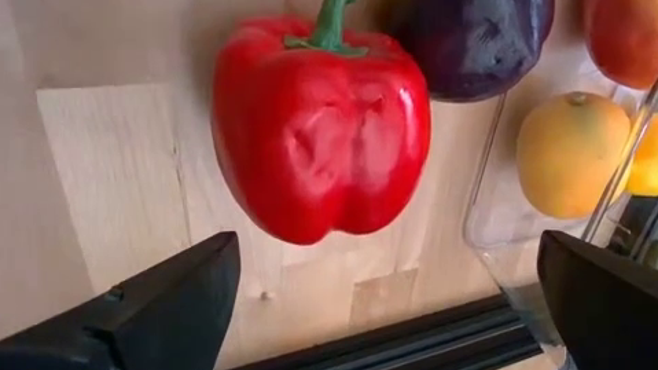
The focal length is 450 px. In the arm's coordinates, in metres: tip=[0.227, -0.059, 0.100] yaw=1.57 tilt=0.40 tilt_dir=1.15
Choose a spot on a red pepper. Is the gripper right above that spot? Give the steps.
Red pepper: at (319, 120)
Going straight down, the gripper lands at: (328, 184)
Error right in the picture ≈ -0.002 m
Error up in the picture ≈ 0.022 m
Picture right, in the arm's axes = (cos(yaw), sin(yaw)) = (cos(1.57), sin(1.57)) = (0.001, 1.000)
Picture up, in the arm's axes = (-sin(yaw), cos(yaw)) = (-1.000, 0.001)
Move = error right × picture right + error up × picture up = -0.002 × (0.001, 1.000) + 0.022 × (-1.000, 0.001) = (-0.022, -0.002) m
Goal = tip + move = (0.227, -0.059) + (-0.022, -0.002) = (0.205, -0.061) m
Length of the move = √((-0.022)² + (-0.002)²) = 0.022 m
Lined up (within 0.02 m)? 0.022 ≥ 0.02, so no
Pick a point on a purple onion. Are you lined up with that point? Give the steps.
Purple onion: at (475, 14)
Going straight down, the gripper lands at: (328, 184)
Error right in the picture ≈ 0.067 m
Error up in the picture ≈ 0.045 m
Picture right, in the arm's axes = (cos(yaw), sin(yaw)) = (cos(1.57), sin(1.57)) = (0.001, 1.000)
Picture up, in the arm's axes = (-sin(yaw), cos(yaw)) = (-1.000, 0.001)
Move = error right × picture right + error up × picture up = 0.067 × (0.001, 1.000) + 0.045 × (-1.000, 0.001) = (-0.045, 0.067) m
Goal = tip + move = (0.227, -0.059) + (-0.045, 0.067) = (0.182, 0.008) m
Length of the move = √((-0.045)² + 0.067²) = 0.081 m
Lined up (within 0.02 m)? 0.081 ≥ 0.02, so no
